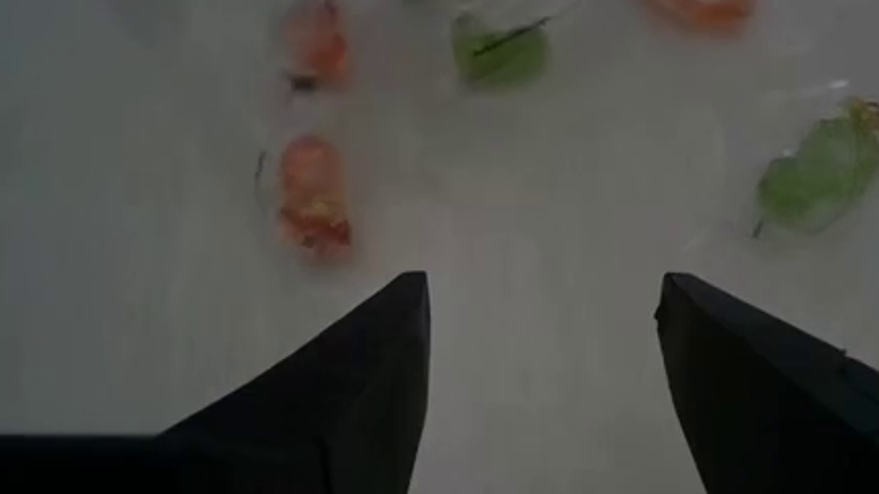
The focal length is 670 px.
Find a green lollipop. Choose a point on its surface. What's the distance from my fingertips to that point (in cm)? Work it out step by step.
Where the fingertips would meet: at (553, 296), depth ≈ 10.9 cm
Green lollipop: at (818, 179), depth ≈ 21.8 cm
Forward = object depth - fingertip depth = 21.8 - 10.9 = 10.9 cm
Right of the fingertips ≈ 9.7 cm
Down from the fingertips ≈ -2.0 cm
Distance = sqrt(forward^2 + right^2 + down^2) = sqrt(10.9^2 + 9.7^2 + (-2.0)^2) = 14.7 cm
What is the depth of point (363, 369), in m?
0.070
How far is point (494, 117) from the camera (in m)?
0.251
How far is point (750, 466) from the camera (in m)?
0.077
